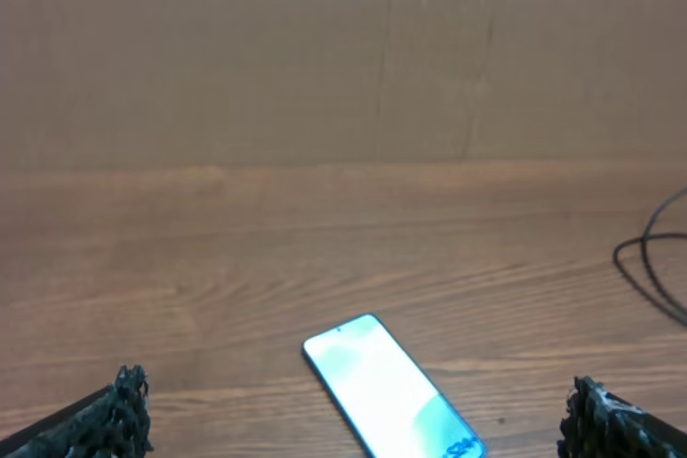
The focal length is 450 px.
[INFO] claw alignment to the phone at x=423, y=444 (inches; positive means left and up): [-2, -8]
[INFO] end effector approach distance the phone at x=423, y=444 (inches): 6
